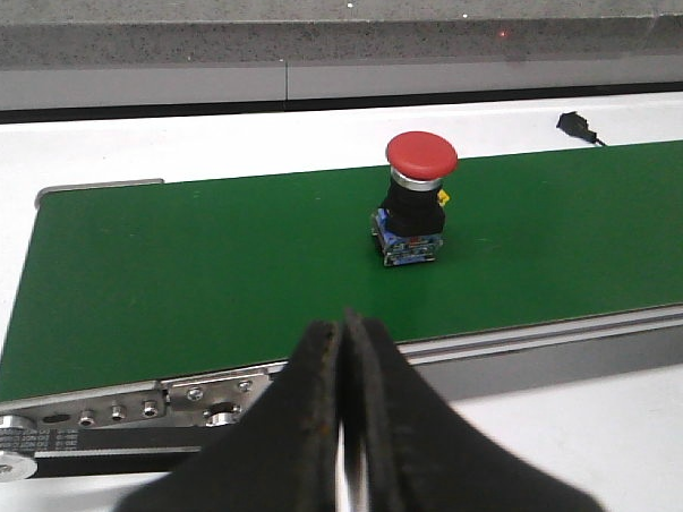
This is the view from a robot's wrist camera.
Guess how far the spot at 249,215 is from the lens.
0.358 metres.
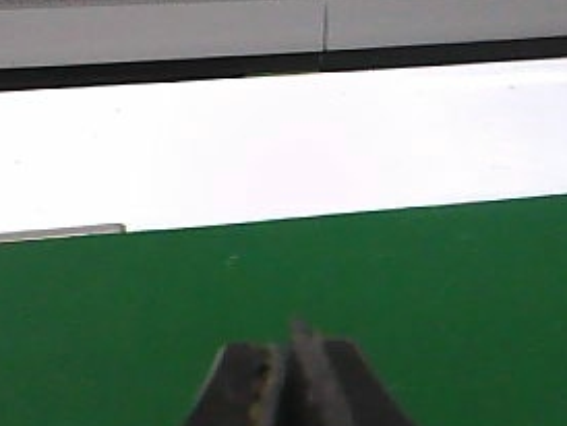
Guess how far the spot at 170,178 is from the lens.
0.522 metres.
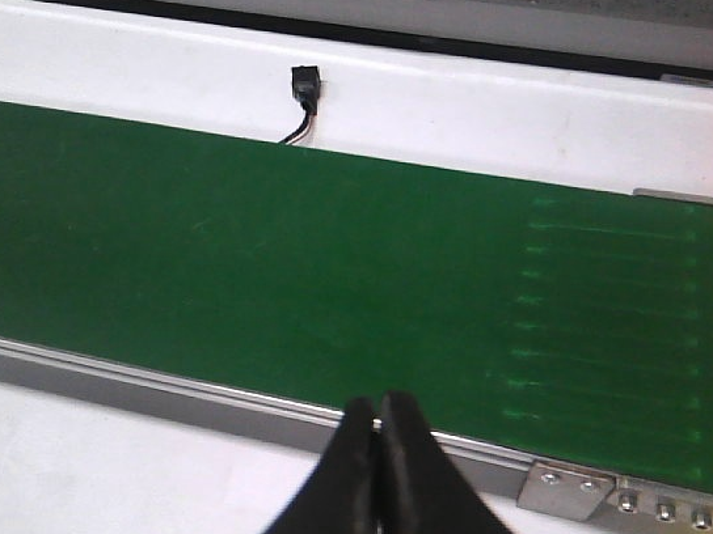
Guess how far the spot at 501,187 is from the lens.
0.343 metres.
